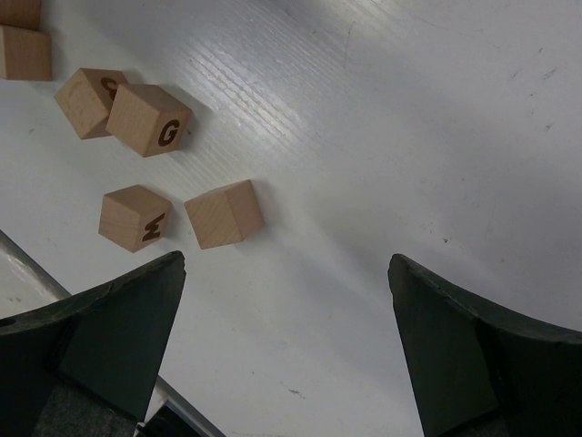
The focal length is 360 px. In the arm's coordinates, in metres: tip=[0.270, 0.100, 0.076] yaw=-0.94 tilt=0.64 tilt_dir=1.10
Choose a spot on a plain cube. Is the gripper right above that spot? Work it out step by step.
Plain cube: at (225, 214)
Going straight down, the gripper lands at: (326, 215)
Offset right in the image ≈ -0.048 m
Offset up in the image ≈ 0.004 m
Image right, in the arm's axes = (cos(yaw), sin(yaw)) = (cos(-0.94), sin(-0.94)) = (0.590, -0.808)
Image up, in the arm's axes = (-sin(yaw), cos(yaw)) = (0.808, 0.590)
Move = offset right * image right + offset up * image up = -0.048 * (0.590, -0.808) + 0.004 * (0.808, 0.590) = (-0.025, 0.041) m
Target = tip + move = (0.270, 0.100) + (-0.025, 0.041) = (0.245, 0.141) m
Distance to move = sqrt((-0.025)^2 + 0.041^2) = 0.048 m
Lined up (within 0.02 m)? 0.048 >= 0.02, so no
